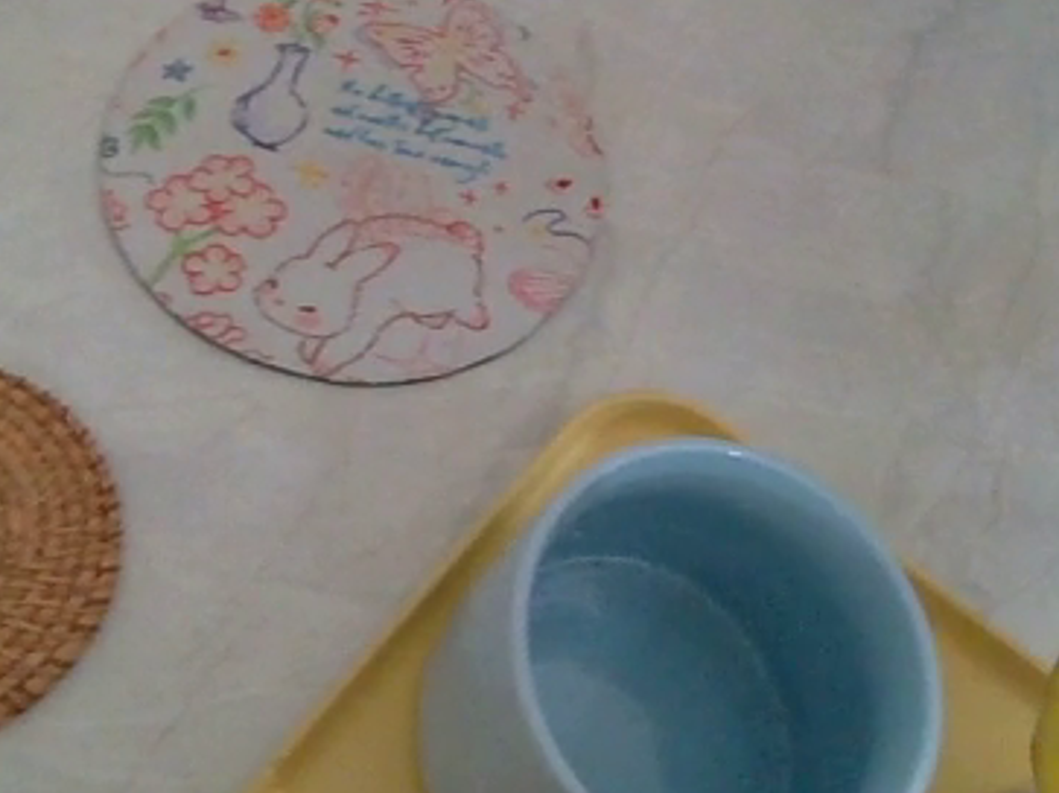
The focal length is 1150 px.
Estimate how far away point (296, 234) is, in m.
0.374
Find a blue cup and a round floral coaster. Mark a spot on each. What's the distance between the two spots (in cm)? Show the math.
Blue cup: pixel (687, 683), depth ≈ 30.3 cm
Round floral coaster: pixel (348, 188), depth ≈ 38.7 cm
Gap across the image ≈ 16.9 cm
Depth gap = 38.7 - 30.3 = 8.4 cm
Straight-line distance = √(gap across the image² + depth gap²) = √(16.9² + 8.4²) = 18.9 cm
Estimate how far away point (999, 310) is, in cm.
40.5
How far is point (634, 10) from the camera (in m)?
0.462
